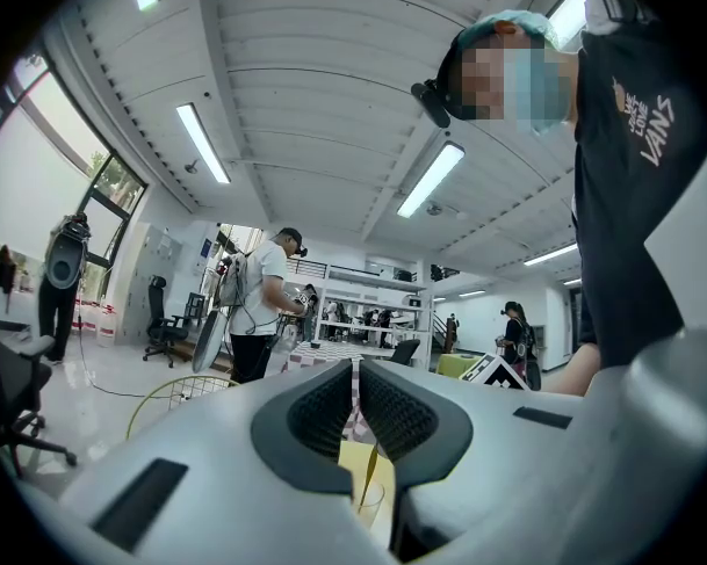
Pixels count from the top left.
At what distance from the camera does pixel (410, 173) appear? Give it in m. 2.13
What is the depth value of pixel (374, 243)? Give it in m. 4.07
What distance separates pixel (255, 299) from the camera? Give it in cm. 112
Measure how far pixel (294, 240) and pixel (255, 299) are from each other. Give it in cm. 61
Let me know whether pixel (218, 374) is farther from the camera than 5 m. Nope.
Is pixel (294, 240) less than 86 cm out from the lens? Nope.
